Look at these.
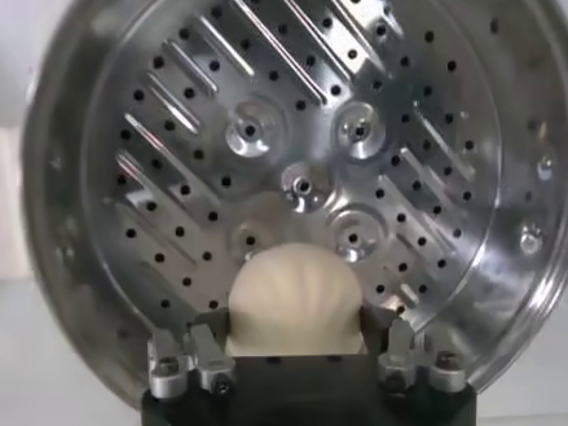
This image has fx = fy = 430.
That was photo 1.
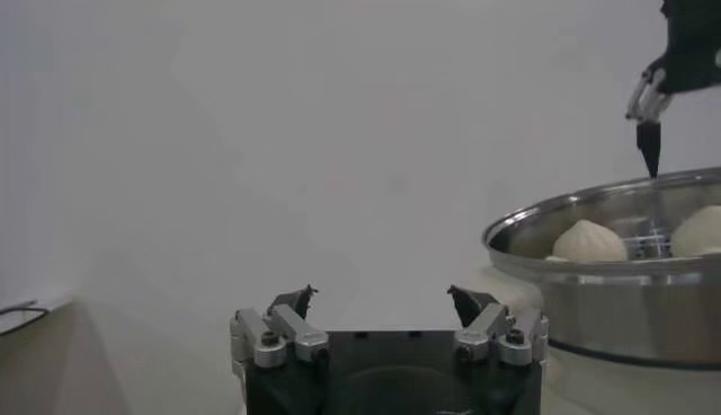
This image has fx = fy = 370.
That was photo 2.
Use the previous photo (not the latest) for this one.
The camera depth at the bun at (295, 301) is 23.4 centimeters.
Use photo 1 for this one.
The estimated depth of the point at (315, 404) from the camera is 14.4 centimeters.
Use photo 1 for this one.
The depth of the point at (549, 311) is 25.1 centimeters.
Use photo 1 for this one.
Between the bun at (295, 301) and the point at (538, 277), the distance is 14.9 centimeters.
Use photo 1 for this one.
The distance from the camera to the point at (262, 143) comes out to 27.9 centimeters.
